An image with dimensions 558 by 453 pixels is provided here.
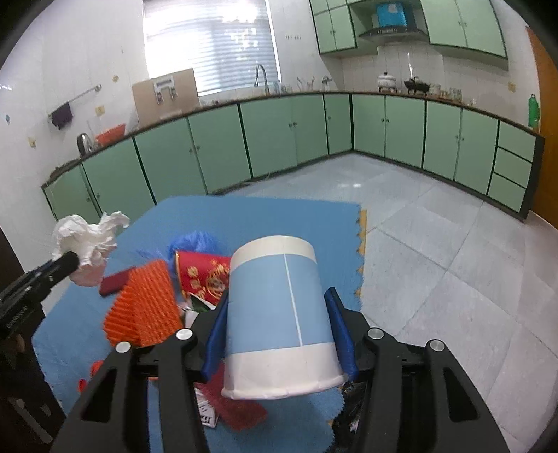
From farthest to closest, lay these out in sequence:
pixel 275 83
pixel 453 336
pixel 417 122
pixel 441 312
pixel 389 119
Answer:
pixel 275 83, pixel 389 119, pixel 417 122, pixel 441 312, pixel 453 336

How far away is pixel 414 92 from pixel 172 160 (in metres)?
2.381

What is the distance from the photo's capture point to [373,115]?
1.961 metres

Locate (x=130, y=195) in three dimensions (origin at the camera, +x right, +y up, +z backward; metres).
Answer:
(-1.119, 0.244, -1.350)

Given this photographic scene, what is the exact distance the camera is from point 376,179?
1.728 meters

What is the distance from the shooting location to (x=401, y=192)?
1490 mm

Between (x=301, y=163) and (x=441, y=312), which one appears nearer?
(x=441, y=312)

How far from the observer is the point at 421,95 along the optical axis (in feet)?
4.657

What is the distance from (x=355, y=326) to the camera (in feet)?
0.257

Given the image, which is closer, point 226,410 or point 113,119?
point 226,410

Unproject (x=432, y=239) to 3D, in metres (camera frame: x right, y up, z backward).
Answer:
(0.860, -0.064, -0.999)

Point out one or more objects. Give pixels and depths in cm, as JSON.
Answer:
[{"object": "pale tiled floor", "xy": [439, 243], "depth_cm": 96.9}]

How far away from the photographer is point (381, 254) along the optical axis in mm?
987

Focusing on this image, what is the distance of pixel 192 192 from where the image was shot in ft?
5.490

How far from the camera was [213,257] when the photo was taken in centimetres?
24.1

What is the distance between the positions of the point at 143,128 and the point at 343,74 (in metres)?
2.713

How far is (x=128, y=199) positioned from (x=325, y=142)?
194.5cm

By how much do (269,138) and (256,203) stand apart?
5.065 feet
